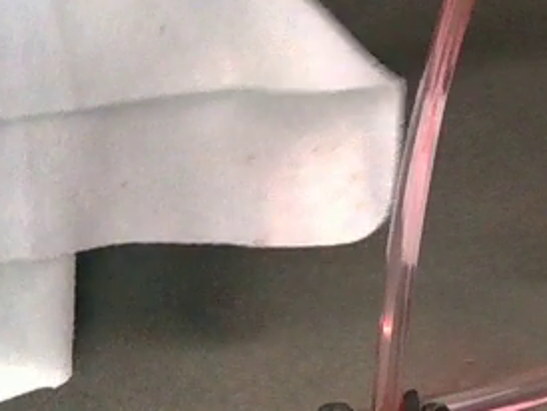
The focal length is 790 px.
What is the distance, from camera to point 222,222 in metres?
0.135

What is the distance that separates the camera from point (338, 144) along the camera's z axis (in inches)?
5.23

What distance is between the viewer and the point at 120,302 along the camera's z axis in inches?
5.43

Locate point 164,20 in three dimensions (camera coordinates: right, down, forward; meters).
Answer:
(-0.016, -0.028, 0.123)

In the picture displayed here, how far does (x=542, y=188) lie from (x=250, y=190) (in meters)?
0.053

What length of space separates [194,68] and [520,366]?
0.081m

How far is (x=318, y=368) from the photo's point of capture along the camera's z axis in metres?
0.142

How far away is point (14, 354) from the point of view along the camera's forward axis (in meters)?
0.135

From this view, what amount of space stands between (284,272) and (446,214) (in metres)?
0.031

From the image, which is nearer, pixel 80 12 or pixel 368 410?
pixel 80 12

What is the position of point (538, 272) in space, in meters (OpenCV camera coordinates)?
(0.049, 0.013, 0.142)

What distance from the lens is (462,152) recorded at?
0.138m

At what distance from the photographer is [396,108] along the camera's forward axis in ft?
0.436

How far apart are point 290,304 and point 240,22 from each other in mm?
49

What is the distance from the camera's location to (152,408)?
0.141m

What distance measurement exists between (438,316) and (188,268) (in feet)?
0.149

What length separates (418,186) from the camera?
0.453 feet

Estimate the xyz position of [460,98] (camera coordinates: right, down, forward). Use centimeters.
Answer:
(3.3, -1.9, 13.6)

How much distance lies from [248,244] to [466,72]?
0.049 metres

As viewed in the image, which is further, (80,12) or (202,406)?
(202,406)
